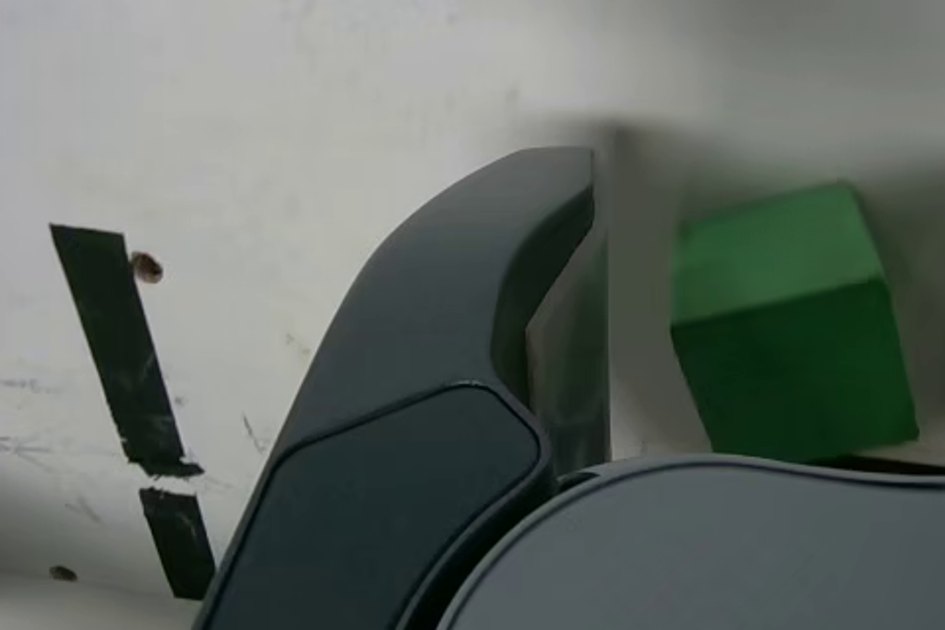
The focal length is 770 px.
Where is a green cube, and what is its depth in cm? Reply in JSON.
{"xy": [784, 321], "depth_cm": 13.4}
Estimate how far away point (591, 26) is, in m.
0.15
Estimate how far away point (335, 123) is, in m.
0.17
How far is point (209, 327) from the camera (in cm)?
20.1
